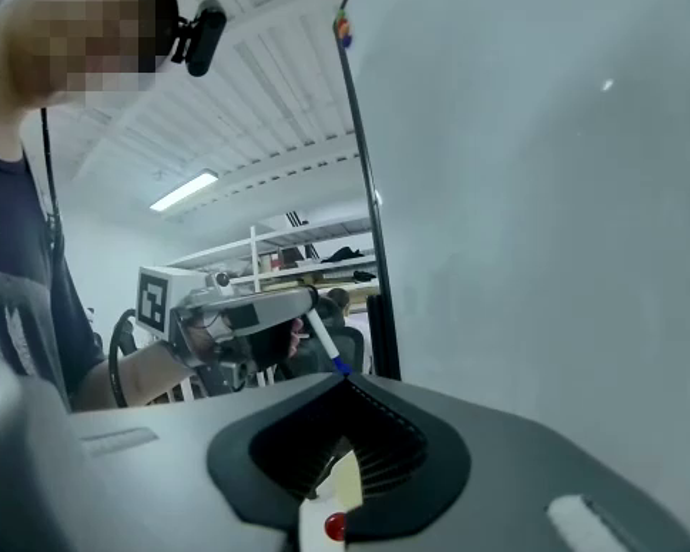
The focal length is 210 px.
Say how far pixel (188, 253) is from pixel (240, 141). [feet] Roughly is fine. 7 ft.
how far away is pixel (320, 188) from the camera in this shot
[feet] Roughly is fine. 9 ft.
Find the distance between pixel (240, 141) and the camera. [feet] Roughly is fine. 6 ft.
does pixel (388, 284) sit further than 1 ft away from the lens No.
